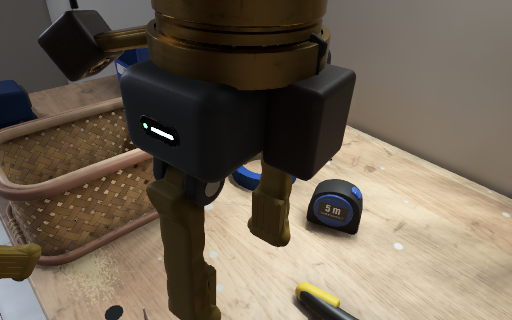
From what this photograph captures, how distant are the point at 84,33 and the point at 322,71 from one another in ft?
0.344

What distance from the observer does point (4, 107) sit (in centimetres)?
64.2

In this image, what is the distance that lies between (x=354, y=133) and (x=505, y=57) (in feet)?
0.932

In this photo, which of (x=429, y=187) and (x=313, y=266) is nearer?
(x=313, y=266)

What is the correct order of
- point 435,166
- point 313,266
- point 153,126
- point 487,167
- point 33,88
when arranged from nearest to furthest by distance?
point 153,126 → point 313,266 → point 487,167 → point 435,166 → point 33,88

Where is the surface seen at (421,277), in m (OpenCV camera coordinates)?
(0.204, 0.145, 0.425)

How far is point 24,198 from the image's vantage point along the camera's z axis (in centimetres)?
35.3

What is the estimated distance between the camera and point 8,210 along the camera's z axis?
1.545 ft

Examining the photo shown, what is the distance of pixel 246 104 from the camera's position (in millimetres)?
113

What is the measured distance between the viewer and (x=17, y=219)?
0.444m

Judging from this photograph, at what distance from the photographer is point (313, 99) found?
0.110m

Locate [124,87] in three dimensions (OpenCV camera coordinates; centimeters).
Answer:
(-4.5, -2.5, 11.9)

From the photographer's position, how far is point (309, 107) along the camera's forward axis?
112mm

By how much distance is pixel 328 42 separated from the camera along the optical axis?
4.89 inches

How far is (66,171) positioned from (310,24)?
1.715 feet

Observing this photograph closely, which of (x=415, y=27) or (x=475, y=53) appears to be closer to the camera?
(x=475, y=53)

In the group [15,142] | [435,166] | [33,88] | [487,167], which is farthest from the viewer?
[33,88]

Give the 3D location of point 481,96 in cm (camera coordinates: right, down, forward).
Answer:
(35.6, -10.0, 54.5)

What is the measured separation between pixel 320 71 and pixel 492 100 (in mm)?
539

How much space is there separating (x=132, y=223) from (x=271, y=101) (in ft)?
1.298

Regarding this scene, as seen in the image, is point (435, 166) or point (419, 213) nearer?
point (419, 213)

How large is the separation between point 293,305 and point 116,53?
32.6cm

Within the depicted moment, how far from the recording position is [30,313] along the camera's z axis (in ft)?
3.936
